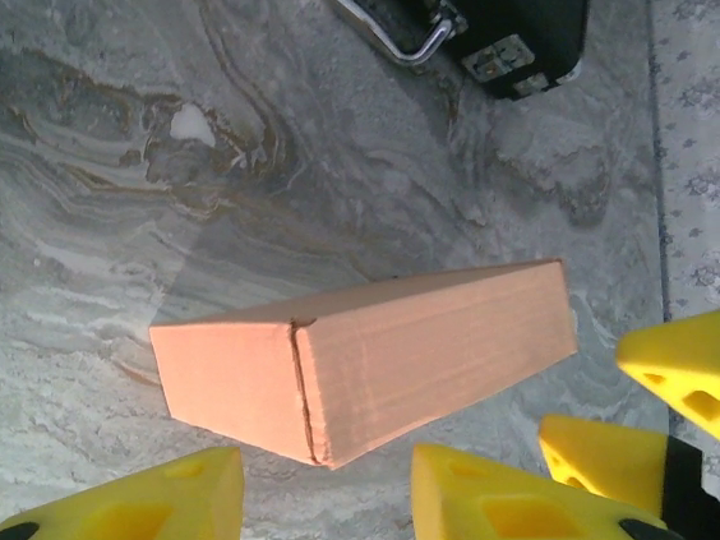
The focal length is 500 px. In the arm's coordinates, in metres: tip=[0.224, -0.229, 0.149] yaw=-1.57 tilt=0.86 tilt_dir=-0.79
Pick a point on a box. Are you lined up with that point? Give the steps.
Box: pixel (315, 378)
Spot straight below the gripper: (106, 404)
Gap right in the picture ≈ 0.020 m
Gap up in the picture ≈ 0.015 m
Picture right, in the arm's axes = (cos(yaw), sin(yaw)) = (cos(-1.57), sin(-1.57)) = (0.001, -1.000)
Picture up, in the arm's axes = (-sin(yaw), cos(yaw)) = (1.000, 0.001)
Move = gap right * picture right + gap up * picture up = 0.020 * (0.001, -1.000) + 0.015 * (1.000, 0.001) = (0.015, -0.020) m
Goal = tip + move = (0.224, -0.229) + (0.015, -0.020) = (0.239, -0.249) m
Distance to move = sqrt(0.015^2 + (-0.020)^2) = 0.025 m
Lined up (within 0.02 m)? 0.025 >= 0.02, so no
